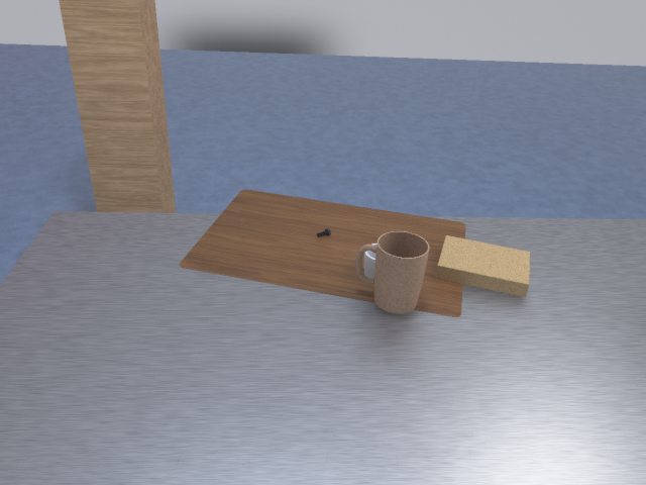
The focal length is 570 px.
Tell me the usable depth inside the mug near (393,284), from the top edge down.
Roughly 10 centimetres
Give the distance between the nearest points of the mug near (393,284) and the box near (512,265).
Roughly 6 centimetres
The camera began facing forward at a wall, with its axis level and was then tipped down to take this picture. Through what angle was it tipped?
Roughly 31 degrees
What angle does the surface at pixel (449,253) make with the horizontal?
Roughly 0 degrees
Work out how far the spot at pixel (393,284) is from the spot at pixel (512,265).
Roughly 24 centimetres
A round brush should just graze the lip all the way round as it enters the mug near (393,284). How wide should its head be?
Roughly 7 centimetres
